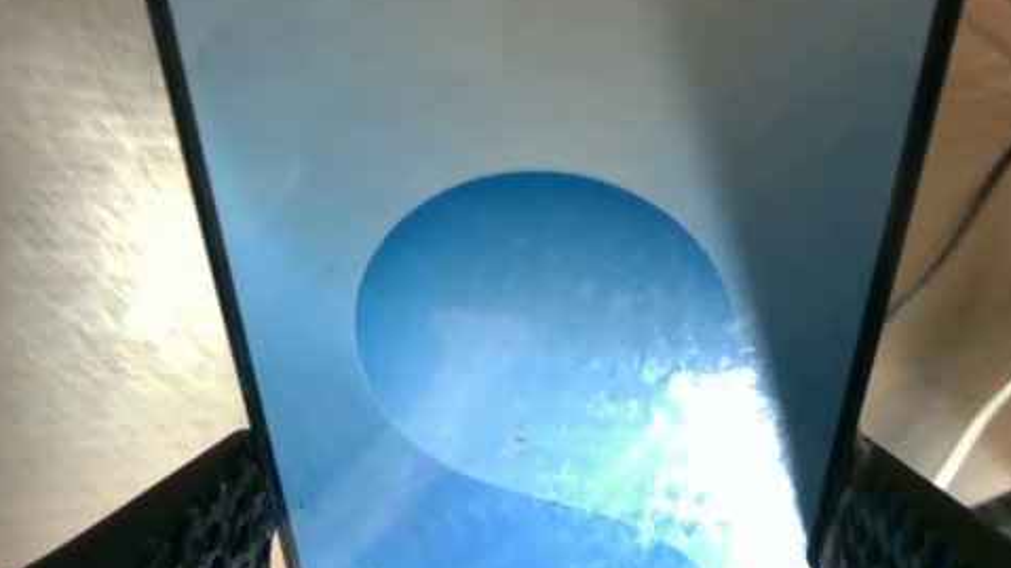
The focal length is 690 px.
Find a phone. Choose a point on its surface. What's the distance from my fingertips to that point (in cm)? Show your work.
Where the fingertips would meet: pixel (551, 473), depth: about 9.5 cm
Phone: pixel (556, 85), depth: about 6.6 cm
Forward = object depth - fingertip depth = 6.6 - 9.5 = -2.9 cm
Right of the fingertips: about 0.1 cm
Down from the fingertips: about -4.8 cm
Total distance = sqrt(forward^2 + right^2 + down^2) = sqrt((-2.9)^2 + 0.1^2 + (-4.8)^2) = 5.6 cm
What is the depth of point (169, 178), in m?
0.148
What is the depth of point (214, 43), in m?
0.064
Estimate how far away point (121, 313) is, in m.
0.161
